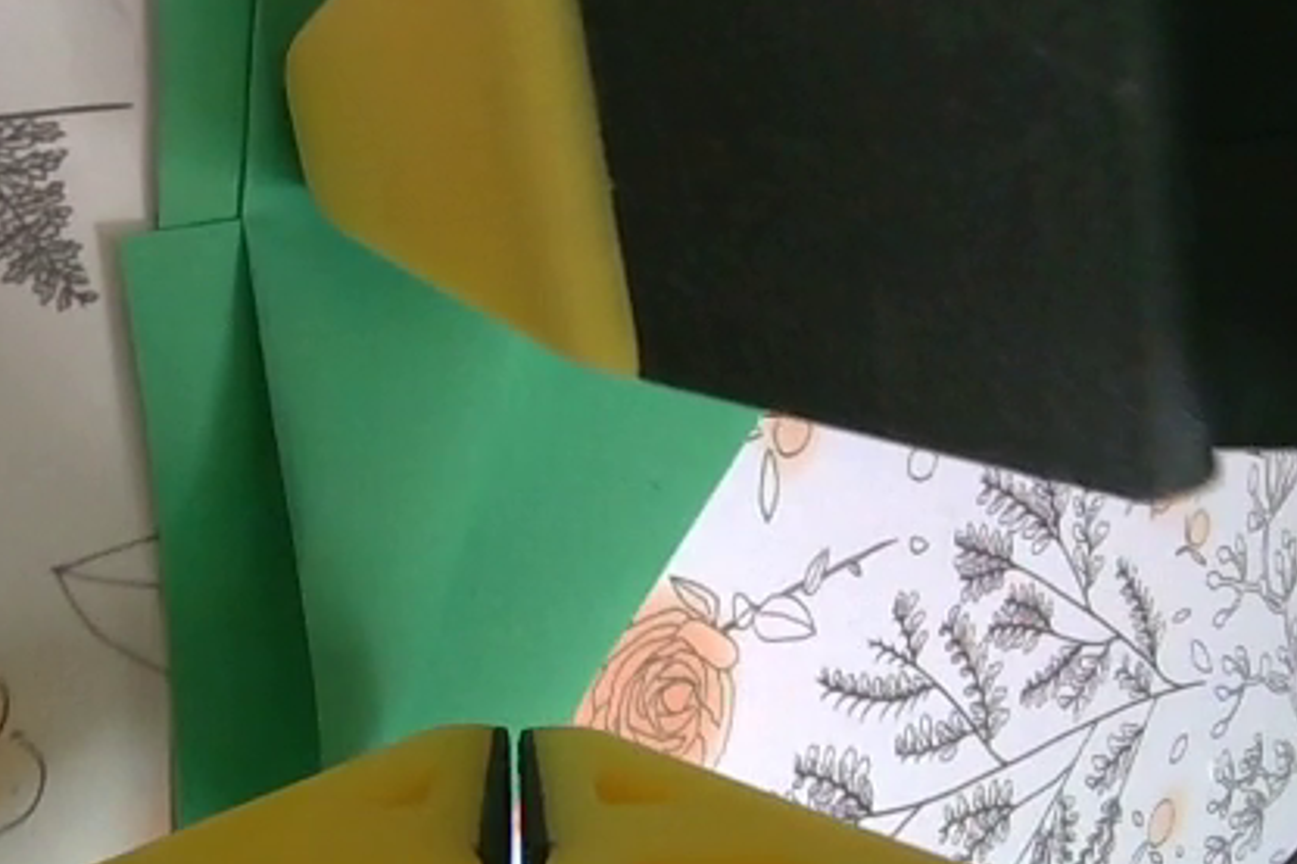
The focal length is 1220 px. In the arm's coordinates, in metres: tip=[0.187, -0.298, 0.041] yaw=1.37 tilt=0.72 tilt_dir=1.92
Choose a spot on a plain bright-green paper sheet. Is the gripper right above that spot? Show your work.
Plain bright-green paper sheet: at (416, 516)
Where the gripper would land: (344, 674)
Gap right in the picture ≈ 0.008 m
Gap up in the picture ≈ 0.014 m
Picture right, in the arm's axes = (cos(yaw), sin(yaw)) = (cos(1.37), sin(1.37)) = (0.199, 0.980)
Picture up, in the arm's axes = (-sin(yaw), cos(yaw)) = (-0.980, 0.199)
Move = gap right × picture right + gap up × picture up = 0.008 × (0.199, 0.980) + 0.014 × (-0.980, 0.199) = (-0.012, 0.011) m
Target = tip + move = (0.187, -0.298) + (-0.012, 0.011) = (0.175, -0.287) m
Length of the move = √((-0.012)² + 0.011²) = 0.016 m
Lined up (within 0.02 m)? 0.016 < 0.02, so yes
